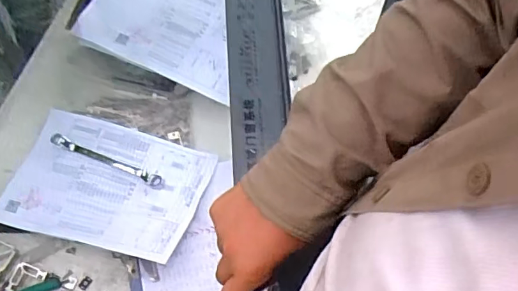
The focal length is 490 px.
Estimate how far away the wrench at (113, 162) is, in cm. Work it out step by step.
Opposite edges: (50, 137), (163, 184)
True size across the line of sight ≈ 19.1 cm
Apparent size = √((163 - 50)² + (184 - 137)²) = 122 px
Distance = focal length · true size / apparent size = 490 · 19.1 / 122 = 76.7 cm
